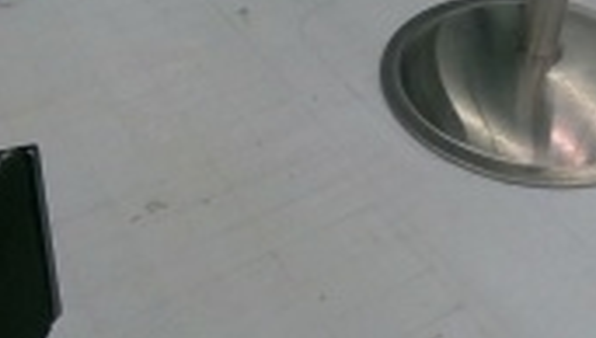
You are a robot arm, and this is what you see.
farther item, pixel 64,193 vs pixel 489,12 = pixel 489,12
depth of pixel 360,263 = 29.7 cm
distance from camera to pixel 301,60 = 38.8 cm
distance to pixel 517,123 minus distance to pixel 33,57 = -5.6 cm
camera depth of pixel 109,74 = 38.4 cm
